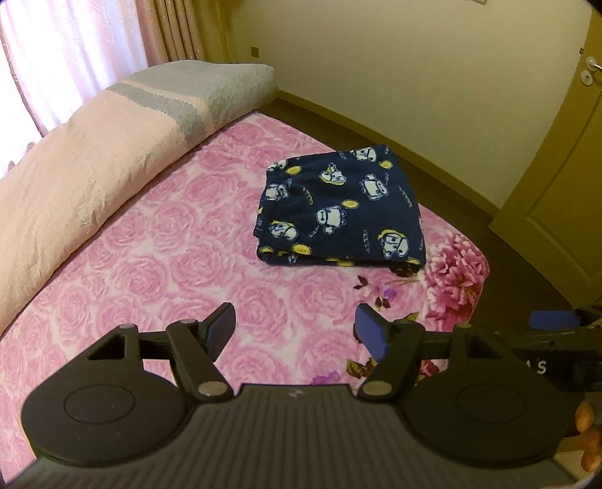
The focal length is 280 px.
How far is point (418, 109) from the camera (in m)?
1.243
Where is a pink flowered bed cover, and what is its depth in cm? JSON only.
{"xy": [176, 252], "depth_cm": 55.9}
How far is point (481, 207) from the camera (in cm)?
129.1
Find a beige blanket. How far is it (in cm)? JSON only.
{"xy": [82, 172], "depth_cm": 58.2}
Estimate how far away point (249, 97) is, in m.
0.762
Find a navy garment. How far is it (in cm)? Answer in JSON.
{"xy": [339, 207], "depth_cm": 51.3}
